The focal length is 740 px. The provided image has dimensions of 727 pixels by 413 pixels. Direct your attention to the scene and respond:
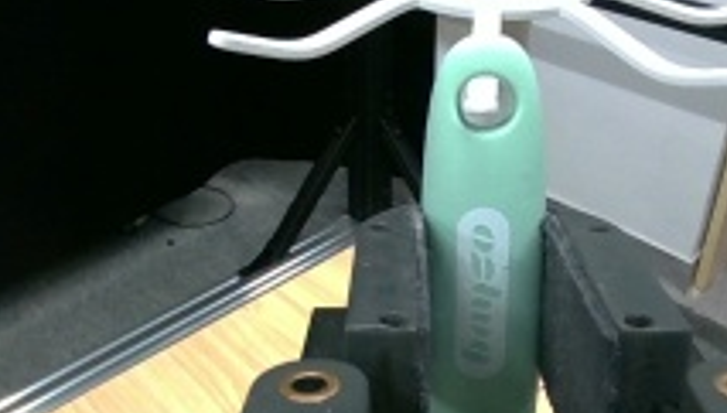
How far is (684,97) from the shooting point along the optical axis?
142.6 cm

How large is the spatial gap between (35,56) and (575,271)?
1.525 meters

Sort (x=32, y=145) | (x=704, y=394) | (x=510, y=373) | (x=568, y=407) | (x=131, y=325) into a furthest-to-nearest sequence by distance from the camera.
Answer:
(x=131, y=325), (x=32, y=145), (x=510, y=373), (x=568, y=407), (x=704, y=394)

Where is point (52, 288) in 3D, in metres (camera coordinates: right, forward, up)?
(-0.702, 1.731, -0.188)

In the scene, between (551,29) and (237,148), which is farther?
(237,148)

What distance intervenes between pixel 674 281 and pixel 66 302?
1348 millimetres

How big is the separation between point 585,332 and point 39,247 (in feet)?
5.553

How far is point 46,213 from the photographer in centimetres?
159.6

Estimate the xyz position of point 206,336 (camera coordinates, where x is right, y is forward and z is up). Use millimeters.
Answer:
(-137, 661, -115)

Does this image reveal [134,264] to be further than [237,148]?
No

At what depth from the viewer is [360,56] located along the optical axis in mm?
1628

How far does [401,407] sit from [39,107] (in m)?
1.561

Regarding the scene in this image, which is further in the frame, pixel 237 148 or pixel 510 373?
pixel 237 148

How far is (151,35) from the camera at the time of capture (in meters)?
1.606

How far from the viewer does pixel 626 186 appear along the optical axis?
5.270ft

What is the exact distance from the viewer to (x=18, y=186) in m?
1.526

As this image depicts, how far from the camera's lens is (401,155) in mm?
1663

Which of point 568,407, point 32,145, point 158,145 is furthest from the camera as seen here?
point 158,145

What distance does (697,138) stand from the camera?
1.436 metres

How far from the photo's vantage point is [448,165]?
0.099 metres

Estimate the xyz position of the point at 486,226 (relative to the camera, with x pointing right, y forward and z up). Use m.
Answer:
(0.017, 0.100, -0.003)

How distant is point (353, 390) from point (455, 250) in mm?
39

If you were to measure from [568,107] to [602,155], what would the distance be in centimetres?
13.2
